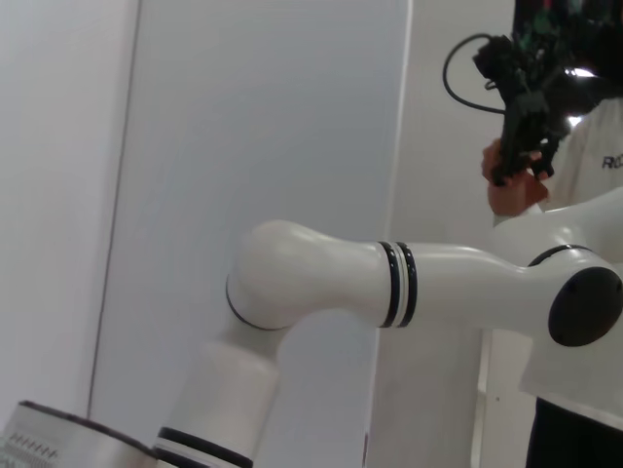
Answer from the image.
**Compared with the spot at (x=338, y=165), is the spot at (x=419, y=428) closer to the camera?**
no

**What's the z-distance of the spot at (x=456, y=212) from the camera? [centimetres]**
189 cm

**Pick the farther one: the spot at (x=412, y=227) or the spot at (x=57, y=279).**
the spot at (x=412, y=227)

